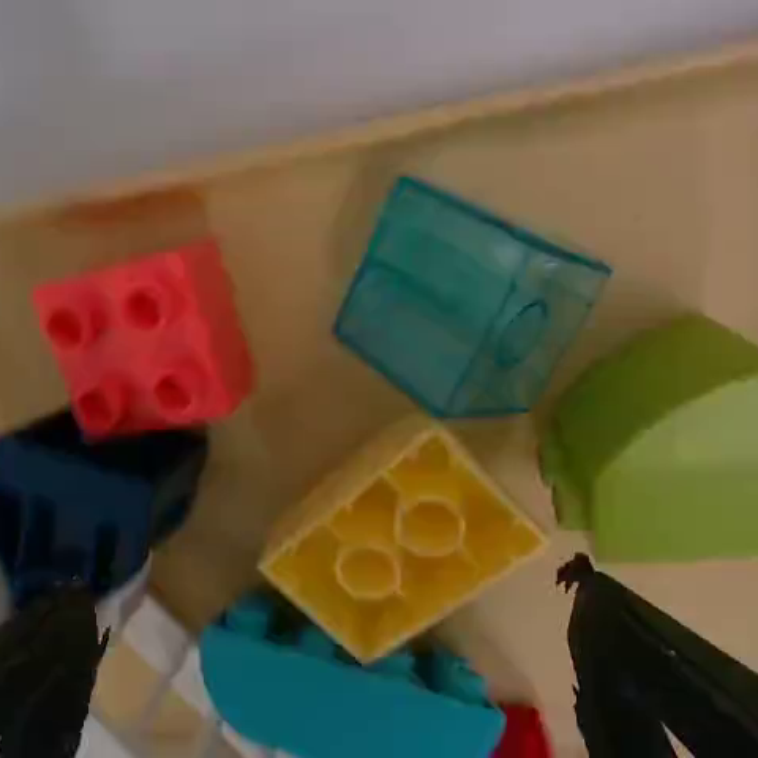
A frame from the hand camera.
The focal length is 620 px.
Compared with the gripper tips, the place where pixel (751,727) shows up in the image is lower.
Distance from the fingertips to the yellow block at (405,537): 28 millimeters.
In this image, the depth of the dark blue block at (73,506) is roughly 120 millimeters.
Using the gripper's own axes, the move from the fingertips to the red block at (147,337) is 36 millimeters left, 29 millimeters up and 41 millimeters forward.
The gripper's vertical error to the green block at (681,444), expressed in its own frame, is 20 millimeters up.
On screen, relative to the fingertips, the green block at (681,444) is higher.
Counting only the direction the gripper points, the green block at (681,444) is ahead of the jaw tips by 16 millimeters.
